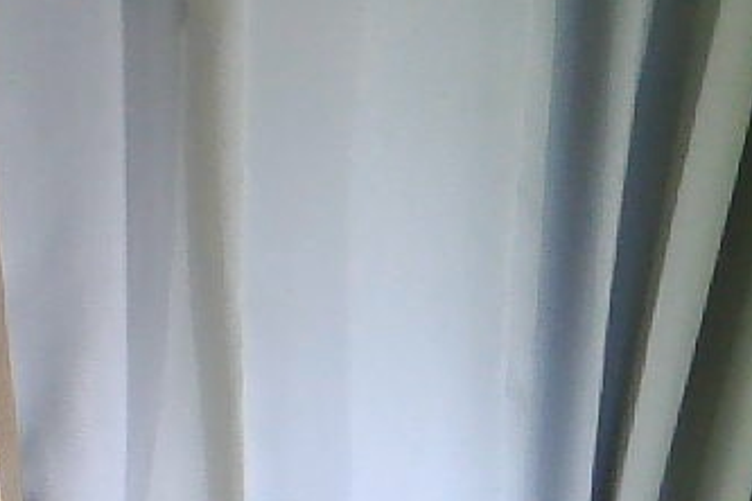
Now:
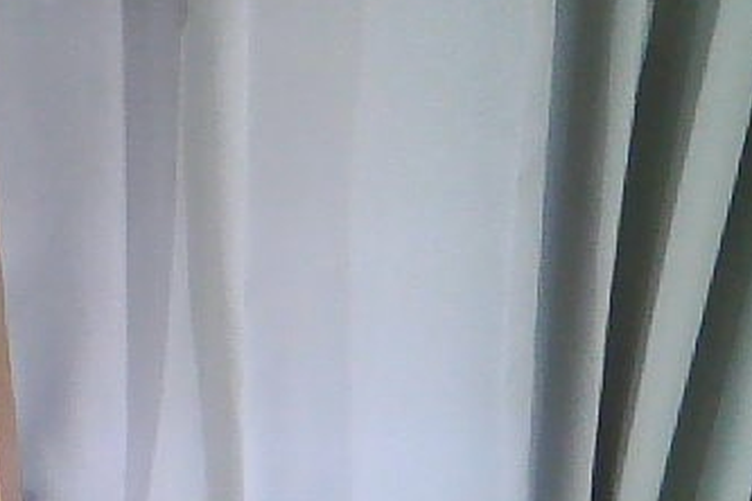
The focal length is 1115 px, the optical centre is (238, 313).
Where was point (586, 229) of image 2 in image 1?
[586, 228]
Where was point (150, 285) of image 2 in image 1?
[150, 284]
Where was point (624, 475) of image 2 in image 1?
[624, 474]
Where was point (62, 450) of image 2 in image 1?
[61, 449]
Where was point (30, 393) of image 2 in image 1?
[30, 393]
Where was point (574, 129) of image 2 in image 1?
[575, 128]
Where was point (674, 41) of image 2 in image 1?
[674, 40]
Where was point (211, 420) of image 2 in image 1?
[211, 420]
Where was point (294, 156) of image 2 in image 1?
[294, 155]
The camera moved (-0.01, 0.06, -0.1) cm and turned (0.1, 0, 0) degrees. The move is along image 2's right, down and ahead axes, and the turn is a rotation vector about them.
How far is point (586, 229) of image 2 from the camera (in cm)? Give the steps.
Same point in image 1: (586, 228)
Lens distortion: small
Without the rotation = (586, 228) rotated by (-0.1, 0, 0) degrees = (586, 230)
Disparity in y = 230 - 229 = 1 px, too small to triangulate
Depth ≈ 91.2 cm
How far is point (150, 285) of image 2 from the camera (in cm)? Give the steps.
Same point in image 1: (150, 284)
Lens distortion: small
Without the rotation = (150, 284) rotated by (-0.1, 0, 0) degrees = (150, 286)
Disparity in y = 286 - 285 = 1 px, too small to triangulate
Depth ≈ 86.5 cm
